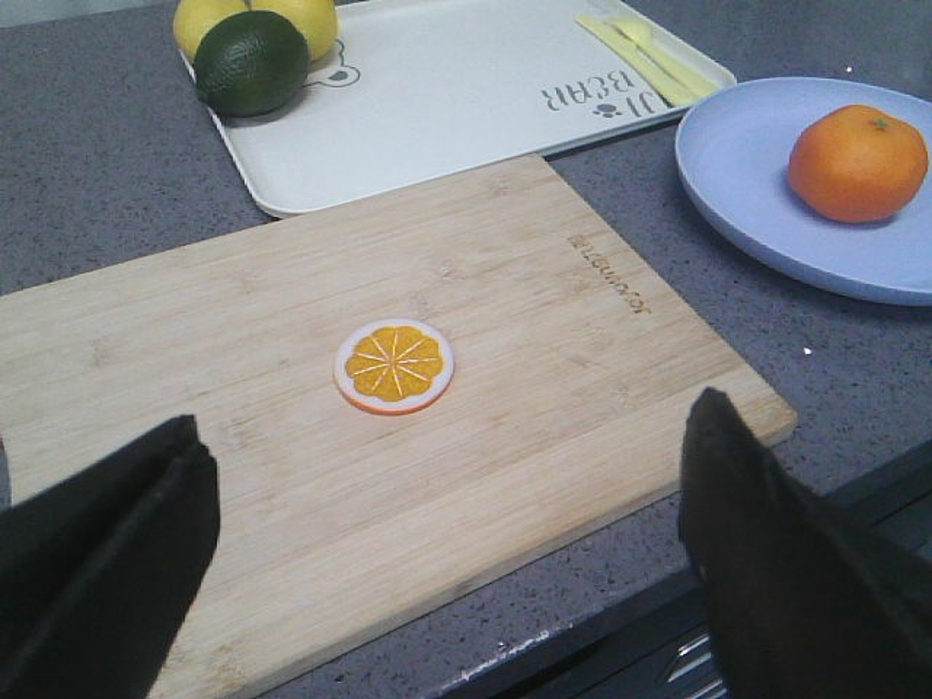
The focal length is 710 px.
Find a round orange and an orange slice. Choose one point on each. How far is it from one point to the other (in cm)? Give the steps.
Round orange: at (859, 163), depth ≈ 41.2 cm
Orange slice: at (393, 367), depth ≈ 34.0 cm
Offset in the image plane ≈ 28.2 cm
Depth offset = 41.2 - 34.0 = 7.2 cm
Distance = sqrt(offset in the image plane^2 + depth offset^2) = sqrt(28.2^2 + 7.2^2) = 29.1 cm
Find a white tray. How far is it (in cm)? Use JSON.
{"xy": [431, 88], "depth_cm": 55.6}
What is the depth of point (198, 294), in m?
0.374
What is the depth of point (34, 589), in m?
0.067
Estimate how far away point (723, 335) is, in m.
0.378
